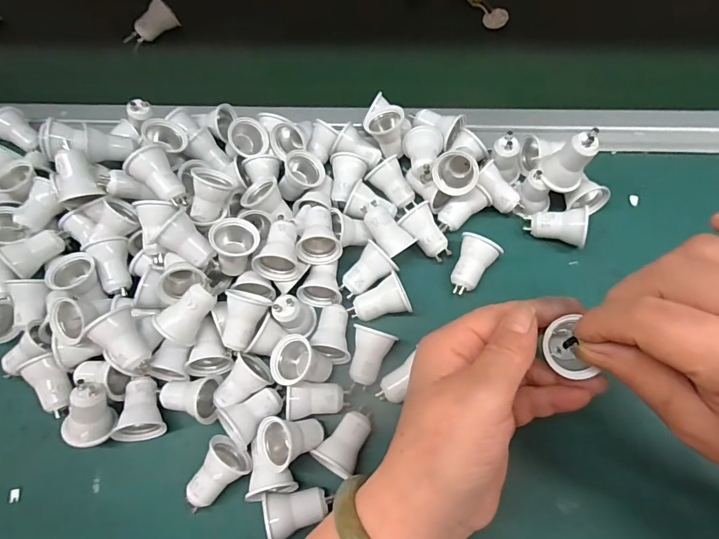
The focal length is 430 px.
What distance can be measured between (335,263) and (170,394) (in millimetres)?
155

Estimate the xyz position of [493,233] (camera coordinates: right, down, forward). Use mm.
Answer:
(112, -30, 357)

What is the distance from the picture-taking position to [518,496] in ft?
0.953

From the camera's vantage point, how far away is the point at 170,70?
1.544 ft

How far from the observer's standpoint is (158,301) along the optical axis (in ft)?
1.056

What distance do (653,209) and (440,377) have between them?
0.931 ft

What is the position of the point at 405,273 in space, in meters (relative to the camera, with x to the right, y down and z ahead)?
(0.037, 0.003, 0.349)

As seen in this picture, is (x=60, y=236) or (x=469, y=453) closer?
(x=469, y=453)

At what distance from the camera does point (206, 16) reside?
48.8 centimetres

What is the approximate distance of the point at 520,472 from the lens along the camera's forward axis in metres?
0.294

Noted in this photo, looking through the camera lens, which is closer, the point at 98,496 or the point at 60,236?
the point at 98,496

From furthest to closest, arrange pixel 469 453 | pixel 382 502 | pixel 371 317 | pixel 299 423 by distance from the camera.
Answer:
1. pixel 371 317
2. pixel 299 423
3. pixel 382 502
4. pixel 469 453

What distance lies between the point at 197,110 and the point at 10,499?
1.097 feet

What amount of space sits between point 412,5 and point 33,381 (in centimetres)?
50.8

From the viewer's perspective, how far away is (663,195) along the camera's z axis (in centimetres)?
36.9

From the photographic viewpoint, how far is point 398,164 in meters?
0.362

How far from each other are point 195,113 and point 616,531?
0.461m

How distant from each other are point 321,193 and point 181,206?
11.0cm

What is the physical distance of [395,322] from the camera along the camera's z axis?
1.101 feet

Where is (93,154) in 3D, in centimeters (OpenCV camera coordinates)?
(-21.5, -9.3, 35.3)

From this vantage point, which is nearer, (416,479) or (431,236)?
(416,479)

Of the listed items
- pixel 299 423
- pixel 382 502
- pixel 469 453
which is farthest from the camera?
pixel 299 423

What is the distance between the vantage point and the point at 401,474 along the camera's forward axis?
0.676 ft
